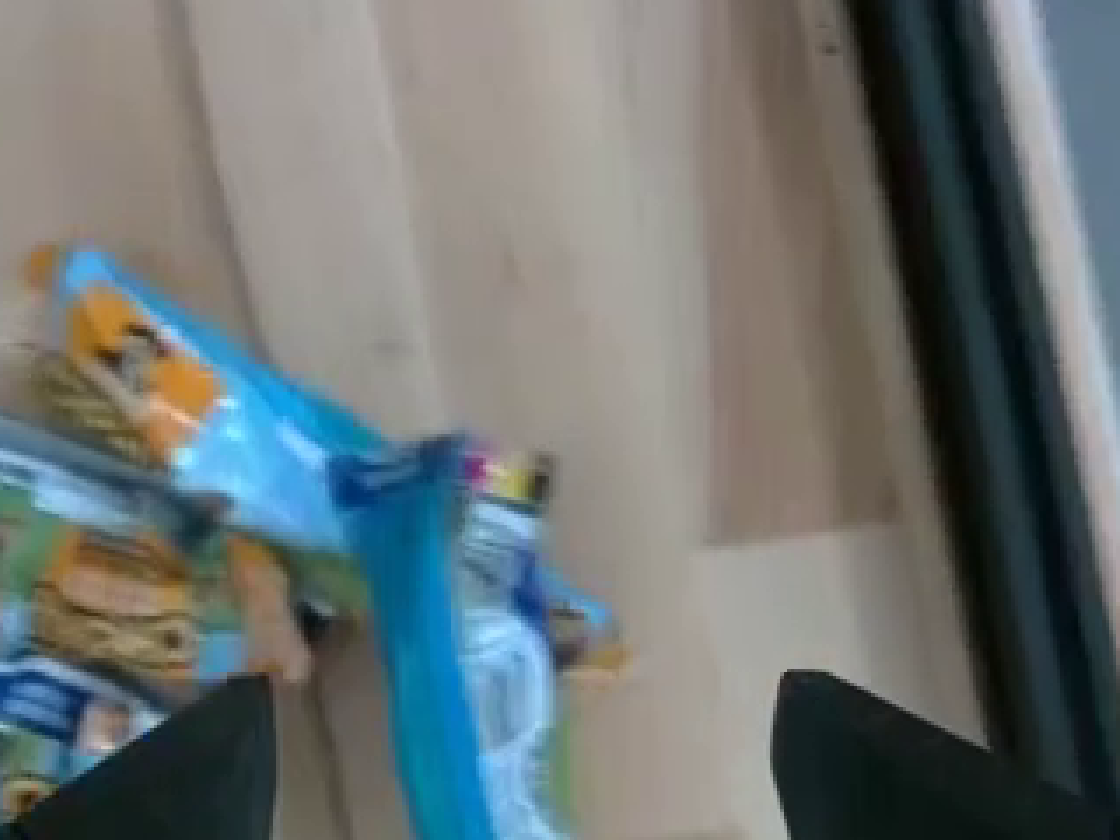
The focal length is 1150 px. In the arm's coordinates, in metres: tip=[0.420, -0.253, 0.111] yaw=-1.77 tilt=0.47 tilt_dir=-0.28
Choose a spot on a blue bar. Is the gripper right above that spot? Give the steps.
Blue bar: pixel (488, 757)
Going straight down, the gripper lands at: (495, 703)
Gap right in the picture ≈ 0.000 m
Gap up in the picture ≈ -0.008 m
Picture right, in the arm's axes = (cos(yaw), sin(yaw)) = (cos(-1.77), sin(-1.77)) = (-0.198, -0.980)
Picture up, in the arm's axes = (-sin(yaw), cos(yaw)) = (0.980, -0.198)
Move = gap right × picture right + gap up × picture up = 0.000 × (-0.198, -0.980) + (-0.008) × (0.980, -0.198) = (-0.008, 0.002) m
New position = tip + move = (0.420, -0.253) + (-0.008, 0.002) = (0.412, -0.251) m
Distance to move = √((-0.008)² + 0.002²) = 0.008 m
Lined up (within 0.02 m)? 0.008 < 0.02, so yes
